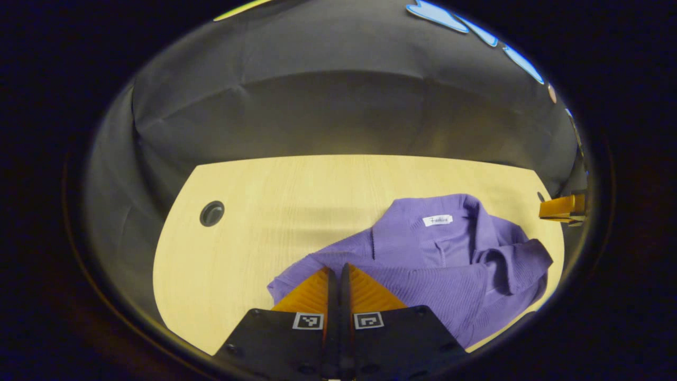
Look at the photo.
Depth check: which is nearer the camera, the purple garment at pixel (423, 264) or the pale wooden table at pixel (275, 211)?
purple garment
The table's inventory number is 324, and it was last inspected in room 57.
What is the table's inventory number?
The table's inventory number is 324.
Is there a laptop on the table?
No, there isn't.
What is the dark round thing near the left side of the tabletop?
A round hole with a dark rim, like a cable grommet.
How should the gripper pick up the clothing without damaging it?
Pinch a fold gently and lift slowly.
